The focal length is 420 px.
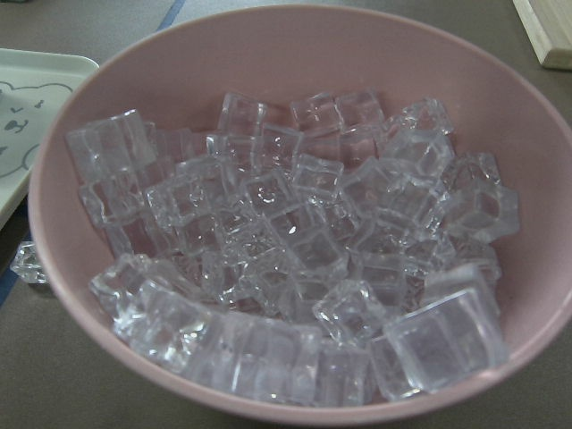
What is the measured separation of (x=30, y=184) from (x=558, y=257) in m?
0.184

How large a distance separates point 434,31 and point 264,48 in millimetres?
88

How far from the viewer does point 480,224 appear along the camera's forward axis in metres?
0.180

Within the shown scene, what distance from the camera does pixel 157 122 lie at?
0.211 m

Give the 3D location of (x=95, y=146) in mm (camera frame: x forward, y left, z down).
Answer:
(169, 78, -29)

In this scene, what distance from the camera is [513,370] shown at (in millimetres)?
108

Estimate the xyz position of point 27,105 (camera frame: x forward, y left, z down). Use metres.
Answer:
(0.315, 0.197, -0.085)

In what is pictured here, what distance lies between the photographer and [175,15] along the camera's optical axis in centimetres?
40.5

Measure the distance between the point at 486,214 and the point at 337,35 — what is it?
0.395 ft

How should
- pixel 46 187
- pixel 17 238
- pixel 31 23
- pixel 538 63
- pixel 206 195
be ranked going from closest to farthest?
1. pixel 46 187
2. pixel 206 195
3. pixel 17 238
4. pixel 538 63
5. pixel 31 23

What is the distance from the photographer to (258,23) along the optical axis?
0.715ft

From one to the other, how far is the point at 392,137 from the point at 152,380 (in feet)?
0.544

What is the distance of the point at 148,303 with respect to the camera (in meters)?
0.128

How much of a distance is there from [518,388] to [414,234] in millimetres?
90

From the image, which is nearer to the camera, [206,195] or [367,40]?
[206,195]

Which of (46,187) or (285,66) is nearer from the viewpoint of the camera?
(46,187)

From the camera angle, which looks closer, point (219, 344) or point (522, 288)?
point (219, 344)

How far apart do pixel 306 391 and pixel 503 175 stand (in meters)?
0.137

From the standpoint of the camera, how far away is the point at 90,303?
12.2 centimetres

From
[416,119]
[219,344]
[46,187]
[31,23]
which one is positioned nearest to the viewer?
[219,344]

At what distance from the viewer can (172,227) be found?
0.590 feet

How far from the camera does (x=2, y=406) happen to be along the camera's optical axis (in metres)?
0.187

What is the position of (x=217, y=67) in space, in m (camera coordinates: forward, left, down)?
(0.223, 0.037, -0.080)
